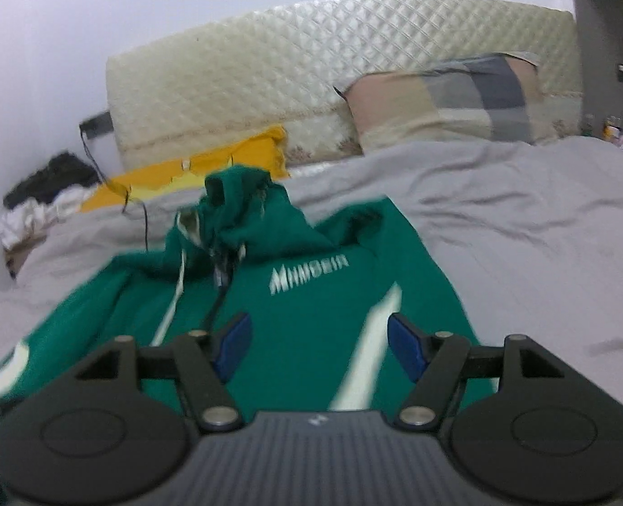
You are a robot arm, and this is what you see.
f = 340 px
Report the point-to-point distance between the spot at column 504, row 204 and the hoodie at column 296, row 320. Measure in centimetres. Leave out the unit.
46.2
Hey, which is nearer the camera, the hoodie at column 296, row 320 or the spot at column 132, row 231?
hoodie at column 296, row 320
At what distance from the camera does the patchwork pillow at column 441, row 98 appear in centimetres? Leave out the unit.
88.9
